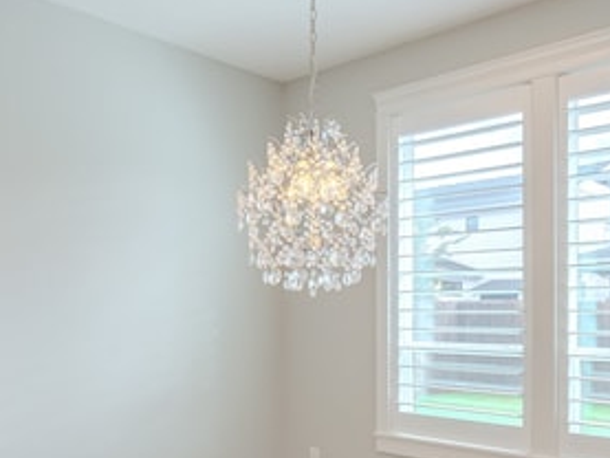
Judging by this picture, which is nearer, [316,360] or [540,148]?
[540,148]

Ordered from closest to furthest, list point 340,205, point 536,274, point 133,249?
point 340,205
point 536,274
point 133,249

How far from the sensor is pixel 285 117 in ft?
15.4

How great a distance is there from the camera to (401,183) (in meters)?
3.86

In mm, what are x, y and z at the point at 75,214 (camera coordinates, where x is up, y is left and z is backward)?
(51, 1161, -3643)

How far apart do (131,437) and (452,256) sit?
6.69 ft

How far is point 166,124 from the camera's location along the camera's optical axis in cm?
408

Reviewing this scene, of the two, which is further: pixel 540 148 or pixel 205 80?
pixel 205 80

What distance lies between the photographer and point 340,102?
14.1ft

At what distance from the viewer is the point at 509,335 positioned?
3.24 meters

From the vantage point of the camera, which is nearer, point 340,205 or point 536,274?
point 340,205

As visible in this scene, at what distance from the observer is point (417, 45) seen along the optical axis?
389 cm

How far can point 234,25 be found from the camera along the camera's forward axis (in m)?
3.83

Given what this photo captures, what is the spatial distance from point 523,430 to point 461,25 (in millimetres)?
2163

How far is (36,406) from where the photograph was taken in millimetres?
3375

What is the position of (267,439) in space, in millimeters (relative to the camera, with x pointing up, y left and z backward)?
(-1408, 242, -4338)

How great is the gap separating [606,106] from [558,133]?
0.25m

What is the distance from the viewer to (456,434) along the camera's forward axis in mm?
3422

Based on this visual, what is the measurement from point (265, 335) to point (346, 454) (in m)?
0.97

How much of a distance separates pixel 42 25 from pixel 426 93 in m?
1.98

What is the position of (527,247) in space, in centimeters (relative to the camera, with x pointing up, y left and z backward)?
(-9, -111, -320)

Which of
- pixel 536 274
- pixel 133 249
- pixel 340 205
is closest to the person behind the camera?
pixel 340 205

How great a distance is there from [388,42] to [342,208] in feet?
6.72
